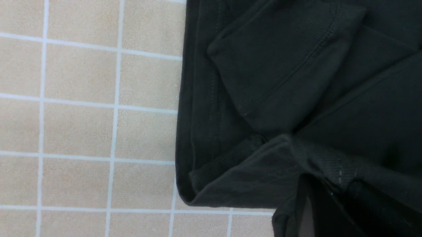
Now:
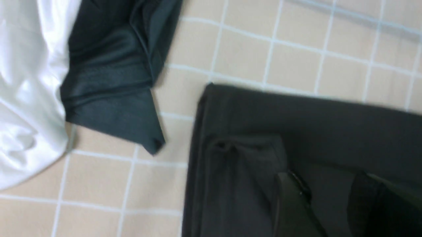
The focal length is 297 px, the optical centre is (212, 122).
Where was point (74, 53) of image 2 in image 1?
out of view
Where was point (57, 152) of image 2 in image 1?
out of view
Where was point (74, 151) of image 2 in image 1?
out of view
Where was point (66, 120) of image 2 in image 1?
out of view
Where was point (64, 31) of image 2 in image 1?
out of view
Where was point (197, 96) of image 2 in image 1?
out of view
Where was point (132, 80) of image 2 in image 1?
out of view
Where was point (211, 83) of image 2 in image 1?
out of view
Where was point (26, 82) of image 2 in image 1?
out of view
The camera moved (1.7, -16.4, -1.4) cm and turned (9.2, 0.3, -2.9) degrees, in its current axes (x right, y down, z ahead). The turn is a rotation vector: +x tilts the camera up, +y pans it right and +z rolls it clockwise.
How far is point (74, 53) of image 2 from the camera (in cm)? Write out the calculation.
Same point in image 1: out of view, so can't triangulate
Estimated depth ≈ 20.1 cm
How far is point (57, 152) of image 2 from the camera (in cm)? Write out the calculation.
Same point in image 1: out of view, so can't triangulate
Estimated depth ≈ 20.9 cm
